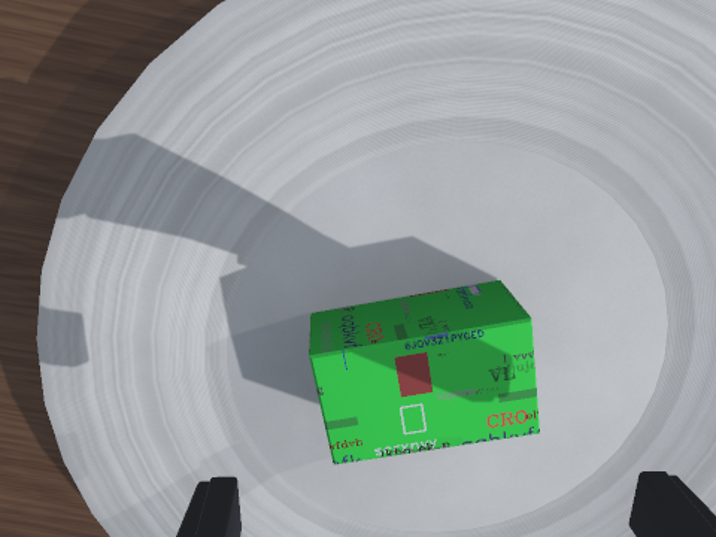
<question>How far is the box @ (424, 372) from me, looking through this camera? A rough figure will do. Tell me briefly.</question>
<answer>Seen from the camera, the box @ (424, 372) lies at a depth of 17 centimetres.</answer>
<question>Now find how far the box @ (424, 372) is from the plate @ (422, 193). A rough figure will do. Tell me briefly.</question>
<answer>A straight line from the plate @ (422, 193) to the box @ (424, 372) would be 6 centimetres long.</answer>
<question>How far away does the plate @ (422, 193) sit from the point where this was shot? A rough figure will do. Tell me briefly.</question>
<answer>From the lens, the plate @ (422, 193) is about 18 centimetres away.</answer>
